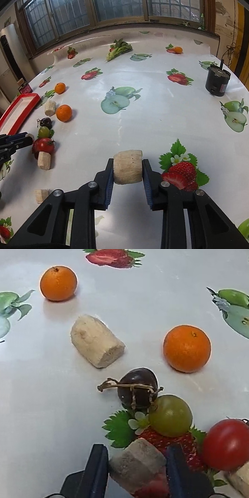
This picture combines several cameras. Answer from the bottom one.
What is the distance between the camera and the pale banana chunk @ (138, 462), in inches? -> Approximately 4.3 inches
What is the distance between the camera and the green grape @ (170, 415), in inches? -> Approximately 6.0 inches
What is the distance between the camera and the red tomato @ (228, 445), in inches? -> Approximately 5.5 inches
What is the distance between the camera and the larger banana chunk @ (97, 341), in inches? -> Approximately 6.9 inches
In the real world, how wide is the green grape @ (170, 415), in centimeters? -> Approximately 2.8 centimeters
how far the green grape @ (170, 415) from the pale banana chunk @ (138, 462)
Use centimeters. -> Approximately 5.0 centimeters
